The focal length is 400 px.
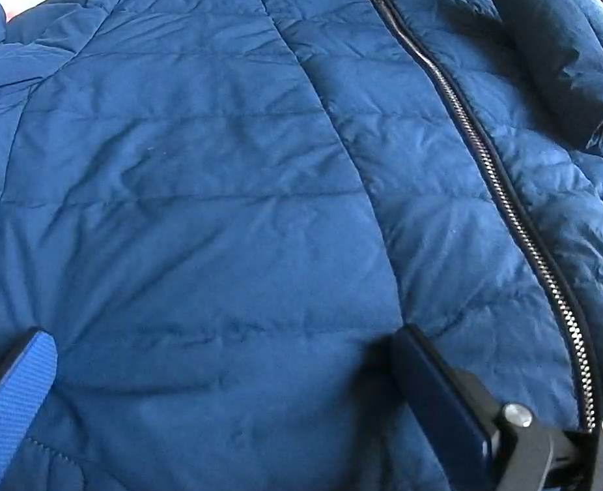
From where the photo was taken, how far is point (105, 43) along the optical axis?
0.590 feet

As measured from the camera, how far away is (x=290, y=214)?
13.2 cm

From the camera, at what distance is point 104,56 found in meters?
0.17

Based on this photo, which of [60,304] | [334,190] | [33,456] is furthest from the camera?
[334,190]

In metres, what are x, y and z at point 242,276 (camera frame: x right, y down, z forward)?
(-0.017, 0.009, 0.114)

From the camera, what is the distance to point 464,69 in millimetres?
217

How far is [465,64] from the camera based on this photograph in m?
0.22

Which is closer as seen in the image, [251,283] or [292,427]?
[292,427]

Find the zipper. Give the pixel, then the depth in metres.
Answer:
(486, 156), 0.172 metres

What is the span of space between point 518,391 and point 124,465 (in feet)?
0.37

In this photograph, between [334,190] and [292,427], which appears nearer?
[292,427]

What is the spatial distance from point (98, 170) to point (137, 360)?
0.07 m

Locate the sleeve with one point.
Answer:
(570, 51)

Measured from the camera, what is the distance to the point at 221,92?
6.62 inches

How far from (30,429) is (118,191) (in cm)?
8.4

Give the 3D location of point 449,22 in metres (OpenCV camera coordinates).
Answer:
(0.121, -0.163, 0.257)

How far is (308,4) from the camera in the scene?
237 millimetres

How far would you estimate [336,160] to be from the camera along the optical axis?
15.2cm

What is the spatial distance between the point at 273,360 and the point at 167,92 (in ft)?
0.42

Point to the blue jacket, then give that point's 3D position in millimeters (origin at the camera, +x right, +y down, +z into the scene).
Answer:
(198, 156), at (-37, -33, 142)
